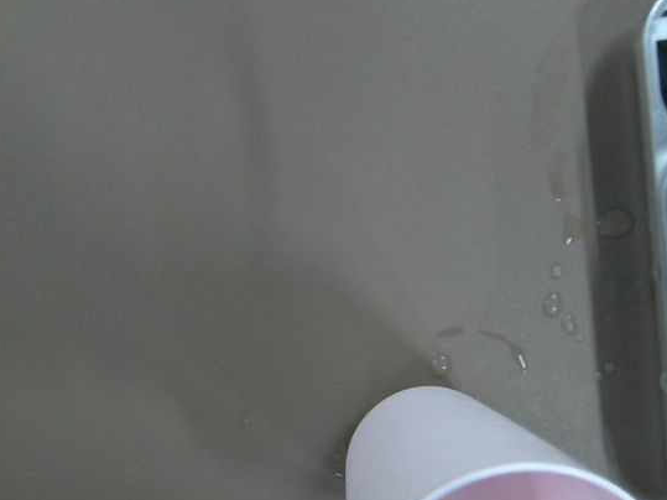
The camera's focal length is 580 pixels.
Q: What's the camera depth reading for the spot at pixel (52, 326), in m? Number only.
A: 0.199
Q: what's the real distance the spot at pixel (218, 146) to the spot at pixel (154, 454)
Report lengths in m. Number only.
A: 0.113
Q: Can you tell how far the spot at pixel (218, 146) is from the camera, in m? Number only.
A: 0.200
Q: Report the point-to-point distance between the spot at pixel (52, 326) and the spot at pixel (204, 86). Report lengths in m. Number only.
A: 0.100
